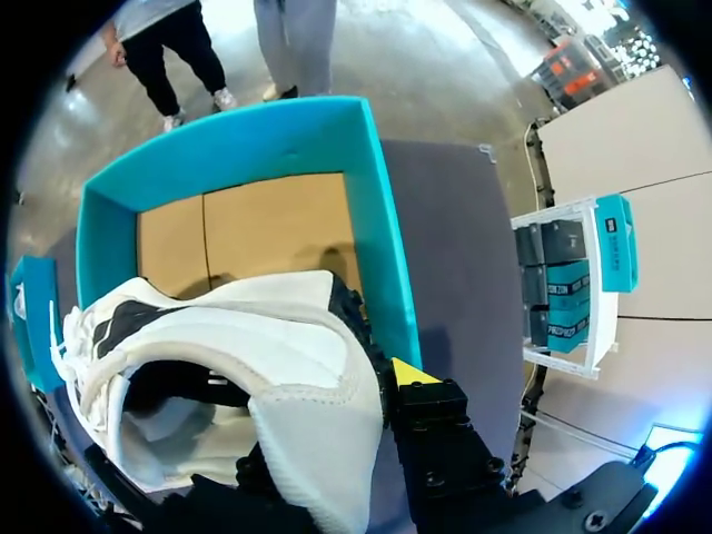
Prompt: If I'm looking through this camera, how far away is the spot at (x=318, y=172) (centimeters)?
Response: approximately 30.6 cm

Prompt: closer to camera: the spot at (x=170, y=267) or the spot at (x=246, y=364)?
Response: the spot at (x=246, y=364)

Prompt: ok so the spot at (x=470, y=98) and the spot at (x=503, y=338), which one is further away from the camera in this shot
Response: the spot at (x=470, y=98)

Prompt: Roughly how far is the spot at (x=491, y=305) from the spot at (x=470, y=98) in the actual scene (centimeters)?
Response: approximately 190.5 cm

